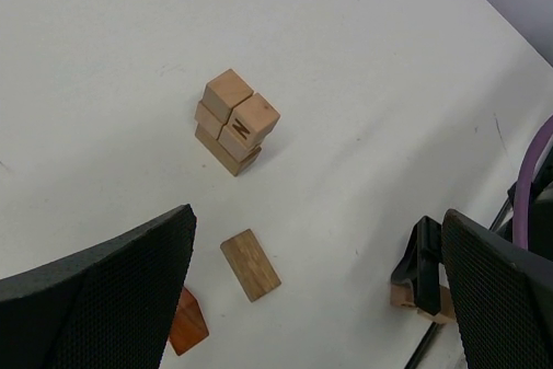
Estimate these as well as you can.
How close are the fingertips to the tower located at (235, 120), distance-wise? Reply in plain English. The tower located at (235, 120) sits 237 mm from the gripper's fingertips.
